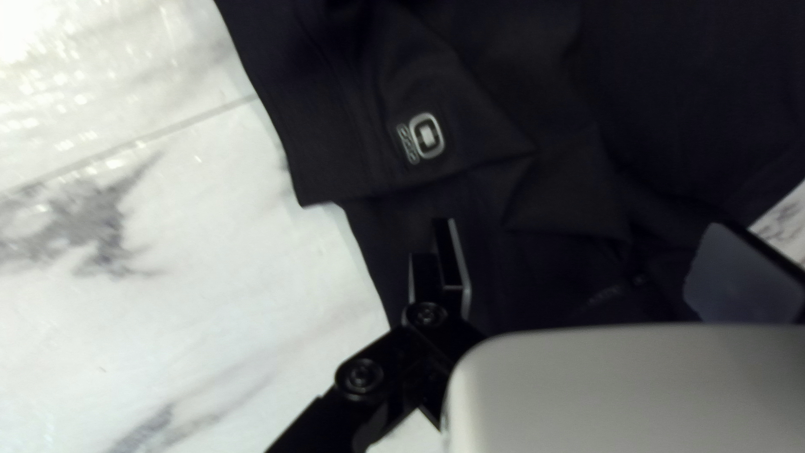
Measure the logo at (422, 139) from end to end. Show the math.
True size: about 1.9 cm
Opposite edges: (413, 117), (430, 158)
Size in pixels = sqrt((430 - 413)^2 + (158 - 117)^2) = 44 px
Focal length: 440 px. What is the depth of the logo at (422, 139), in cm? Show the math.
Depth = focal length * true size / size in pixels = 440 * 1.9 / 44 = 19.0 cm
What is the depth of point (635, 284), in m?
0.26
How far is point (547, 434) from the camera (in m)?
0.06
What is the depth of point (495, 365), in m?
0.07
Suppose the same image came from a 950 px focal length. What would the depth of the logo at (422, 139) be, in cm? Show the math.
Depth = focal length * true size / size in pixels = 950 * 1.9 / 44 = 41.0 cm
